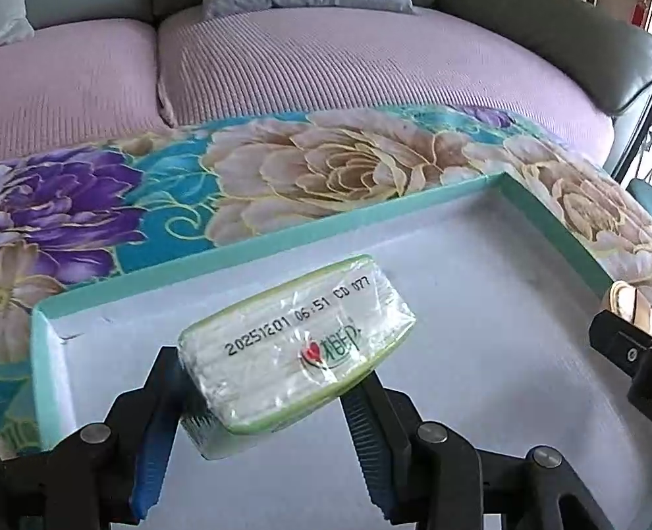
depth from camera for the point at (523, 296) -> 23 cm.
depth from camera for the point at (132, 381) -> 16 cm.
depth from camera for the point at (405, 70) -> 46 cm.
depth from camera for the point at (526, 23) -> 72 cm.
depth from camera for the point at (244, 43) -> 47 cm.
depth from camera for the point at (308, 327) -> 8 cm.
